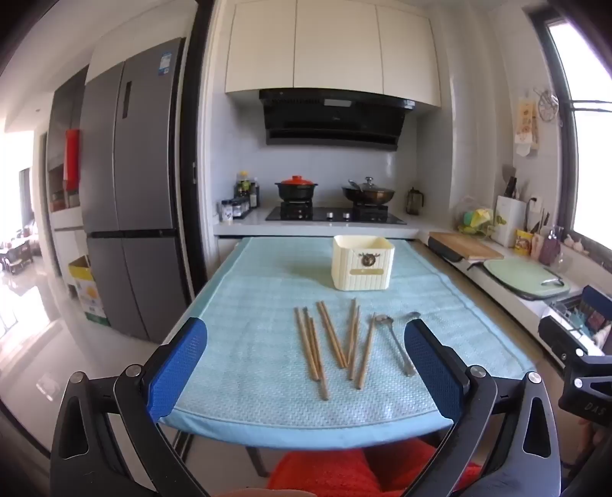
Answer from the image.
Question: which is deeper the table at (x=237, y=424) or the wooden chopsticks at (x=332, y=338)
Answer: the wooden chopsticks

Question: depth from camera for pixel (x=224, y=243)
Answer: 113.8 centimeters

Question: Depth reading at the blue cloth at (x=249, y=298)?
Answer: 60.3 centimeters

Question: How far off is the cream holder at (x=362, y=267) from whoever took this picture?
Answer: 62.4 centimeters

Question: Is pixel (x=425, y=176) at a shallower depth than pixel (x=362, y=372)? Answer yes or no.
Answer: no

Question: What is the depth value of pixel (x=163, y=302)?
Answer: 119.0 centimeters

